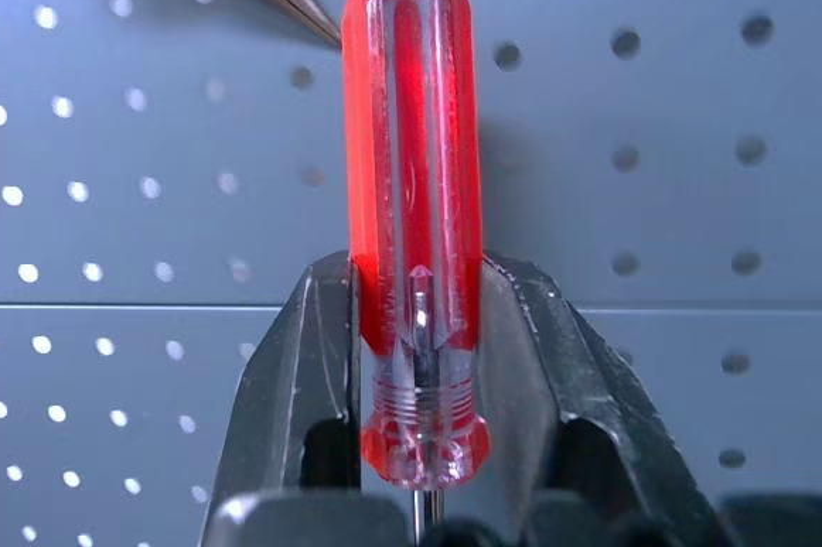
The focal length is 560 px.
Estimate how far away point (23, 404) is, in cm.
17.7
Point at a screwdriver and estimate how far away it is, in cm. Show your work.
Position in the image: (415, 211)
Endpoints: (351, 257), (481, 252)
Apparent size = √((481 - 351)² + (257 - 252)²) = 130 px
Actual size ≈ 2.2 cm
Distance = focal length · actual size / apparent size = 560 · 2.2 / 130 = 9.5 cm
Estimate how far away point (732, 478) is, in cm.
15.3
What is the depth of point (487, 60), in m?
0.136
